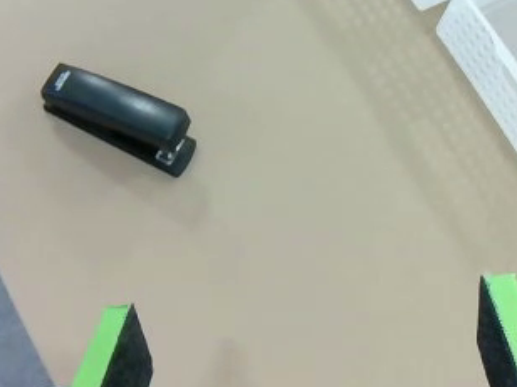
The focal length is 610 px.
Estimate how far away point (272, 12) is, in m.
0.523
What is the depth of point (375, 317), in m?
0.443
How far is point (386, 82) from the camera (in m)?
0.517
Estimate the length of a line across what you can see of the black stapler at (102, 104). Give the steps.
Actual size ≈ 12.0 cm
Edges: (49, 78), (193, 150)
Size in the image = √((193 − 49)² + (150 − 78)²) = 161 px
